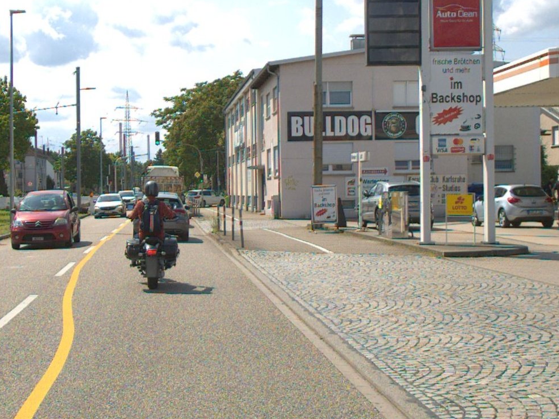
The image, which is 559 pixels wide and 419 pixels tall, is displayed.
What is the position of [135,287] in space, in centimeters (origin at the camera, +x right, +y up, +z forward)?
(-221, -115, 1403)

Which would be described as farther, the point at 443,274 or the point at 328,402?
the point at 443,274

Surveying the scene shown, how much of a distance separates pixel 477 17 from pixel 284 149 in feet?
79.6

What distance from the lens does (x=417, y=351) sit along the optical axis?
8.91 metres

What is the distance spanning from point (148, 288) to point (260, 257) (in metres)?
6.50

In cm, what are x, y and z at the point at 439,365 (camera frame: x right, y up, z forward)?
(138, -129, 820)

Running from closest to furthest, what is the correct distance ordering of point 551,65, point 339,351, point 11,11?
point 339,351 < point 551,65 < point 11,11

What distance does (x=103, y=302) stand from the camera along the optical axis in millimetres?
12512

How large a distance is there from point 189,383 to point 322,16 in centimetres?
2734

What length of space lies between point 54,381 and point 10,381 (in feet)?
1.65

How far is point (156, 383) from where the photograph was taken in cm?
749

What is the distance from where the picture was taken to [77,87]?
64904 millimetres

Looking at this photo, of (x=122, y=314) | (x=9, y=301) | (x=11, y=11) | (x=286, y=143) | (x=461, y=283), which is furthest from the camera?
(x=286, y=143)

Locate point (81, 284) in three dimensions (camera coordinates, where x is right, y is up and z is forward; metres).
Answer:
(-3.24, -1.18, 14.85)

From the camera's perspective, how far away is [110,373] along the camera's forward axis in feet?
25.5

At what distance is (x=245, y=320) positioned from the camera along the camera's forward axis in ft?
37.0

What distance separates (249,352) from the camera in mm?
8946

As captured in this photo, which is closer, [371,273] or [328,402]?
[328,402]

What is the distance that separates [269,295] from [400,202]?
15.6 m

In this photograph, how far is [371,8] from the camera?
2232 centimetres

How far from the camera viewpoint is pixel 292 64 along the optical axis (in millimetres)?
46305

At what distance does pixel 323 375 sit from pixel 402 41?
15573 millimetres

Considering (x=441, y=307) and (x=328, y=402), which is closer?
(x=328, y=402)
